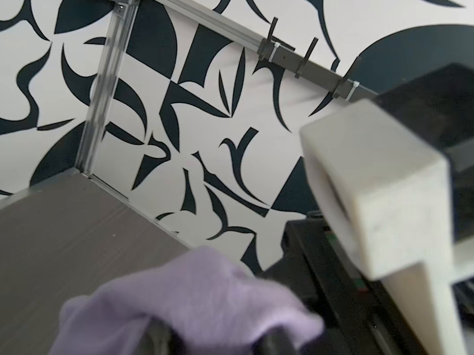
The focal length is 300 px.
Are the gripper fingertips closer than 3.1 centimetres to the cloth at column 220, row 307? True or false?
true
